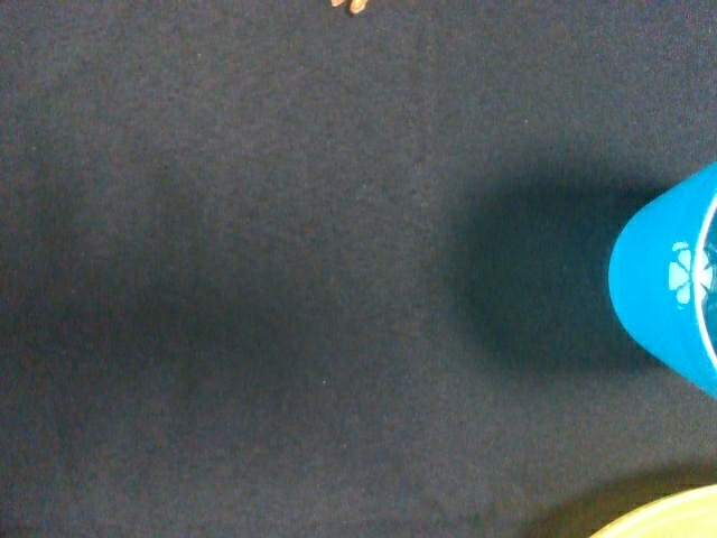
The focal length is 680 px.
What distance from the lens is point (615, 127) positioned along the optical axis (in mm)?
227

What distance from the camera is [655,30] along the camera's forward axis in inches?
8.92

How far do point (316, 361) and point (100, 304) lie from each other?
76 mm

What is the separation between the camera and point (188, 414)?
23.1cm

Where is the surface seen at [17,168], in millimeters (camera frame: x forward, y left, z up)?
(233, 116, 34)

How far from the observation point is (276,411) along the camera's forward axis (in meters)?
0.23

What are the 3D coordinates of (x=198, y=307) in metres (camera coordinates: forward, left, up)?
(0.231, 0.055, -0.013)

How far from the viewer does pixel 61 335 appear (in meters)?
0.23

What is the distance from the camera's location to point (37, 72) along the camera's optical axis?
23.3cm

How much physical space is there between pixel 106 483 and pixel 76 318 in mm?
57

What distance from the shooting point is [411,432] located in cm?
22.9

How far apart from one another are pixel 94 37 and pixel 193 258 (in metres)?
0.08

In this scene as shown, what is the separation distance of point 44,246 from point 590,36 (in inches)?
7.71

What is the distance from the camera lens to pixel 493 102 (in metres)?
0.23

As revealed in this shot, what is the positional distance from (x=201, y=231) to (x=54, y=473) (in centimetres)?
9.6

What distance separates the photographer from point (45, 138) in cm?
23.2

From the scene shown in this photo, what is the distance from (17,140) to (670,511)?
24.4 cm

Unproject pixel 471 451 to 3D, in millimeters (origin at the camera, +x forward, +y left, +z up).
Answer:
(229, -37, -61)
